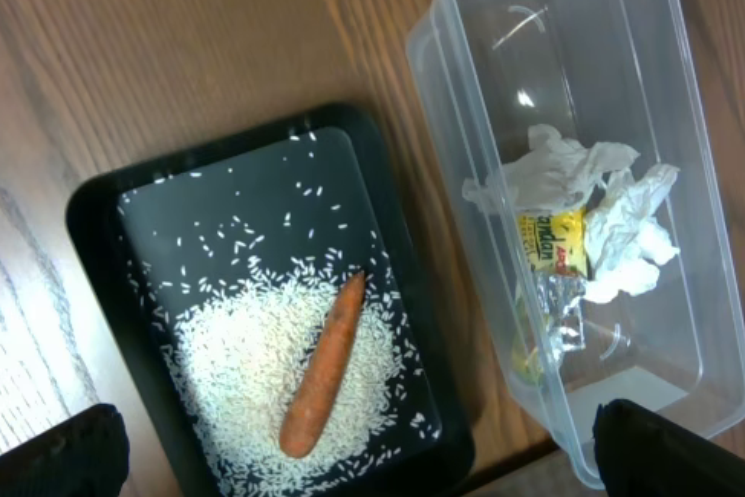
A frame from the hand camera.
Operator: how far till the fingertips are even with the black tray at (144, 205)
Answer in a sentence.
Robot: The forward distance from the fingertips along the gripper's pointing direction to the black tray at (144, 205) is 8.9 inches.
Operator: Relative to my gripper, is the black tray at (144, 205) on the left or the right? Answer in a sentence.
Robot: Relative to the gripper, the black tray at (144, 205) is on the left.
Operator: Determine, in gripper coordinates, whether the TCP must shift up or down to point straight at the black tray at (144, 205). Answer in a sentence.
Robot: In the tool frame, pointing straight at the black tray at (144, 205) requires the gripper to move down.
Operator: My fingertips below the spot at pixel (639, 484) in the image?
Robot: No.
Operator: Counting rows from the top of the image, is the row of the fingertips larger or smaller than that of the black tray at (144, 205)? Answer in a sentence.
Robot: The row number is larger for the fingertips.
